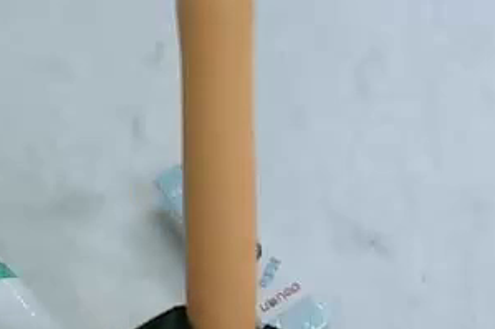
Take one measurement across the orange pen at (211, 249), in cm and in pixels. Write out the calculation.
Physical size ≈ 1.2 cm
Endpoints: (186, 250), (257, 249)
Size in the image = √((257 − 186)² + (250 − 249)²) = 71 px
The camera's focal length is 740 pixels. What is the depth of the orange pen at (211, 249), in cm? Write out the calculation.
Depth = focal length × physical size / size in the image = 740 × 1.2 / 71 = 12.5 cm
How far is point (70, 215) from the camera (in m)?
0.203
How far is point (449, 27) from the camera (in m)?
0.249
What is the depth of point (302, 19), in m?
0.243
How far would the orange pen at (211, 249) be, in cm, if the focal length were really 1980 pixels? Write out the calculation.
Depth = focal length × physical size / size in the image = 1980 × 1.2 / 71 = 33.5 cm
